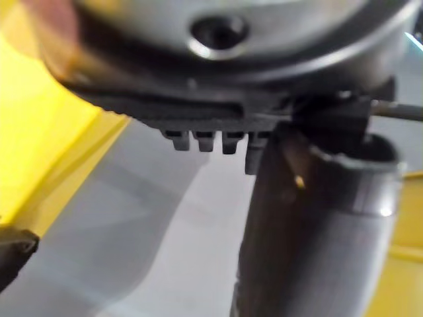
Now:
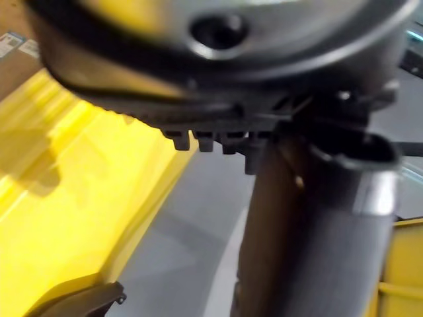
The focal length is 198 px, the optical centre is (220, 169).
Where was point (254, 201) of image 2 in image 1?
on the gripper
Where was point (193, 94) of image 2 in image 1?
on the gripper
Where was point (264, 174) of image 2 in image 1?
on the gripper
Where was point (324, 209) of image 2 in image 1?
on the gripper
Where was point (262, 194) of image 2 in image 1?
on the gripper
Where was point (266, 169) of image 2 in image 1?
on the gripper
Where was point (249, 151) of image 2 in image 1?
on the gripper
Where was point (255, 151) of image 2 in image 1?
on the gripper
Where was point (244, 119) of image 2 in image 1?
on the gripper
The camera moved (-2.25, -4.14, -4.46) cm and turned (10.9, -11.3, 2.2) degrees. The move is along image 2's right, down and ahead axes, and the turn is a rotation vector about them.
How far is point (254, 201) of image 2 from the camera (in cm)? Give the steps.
Same point in image 1: it moves with the camera, so can't triangulate
Depth ≈ 6.8 cm
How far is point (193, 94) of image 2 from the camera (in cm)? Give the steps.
Same point in image 1: it moves with the camera, so can't triangulate
Depth ≈ 5.1 cm
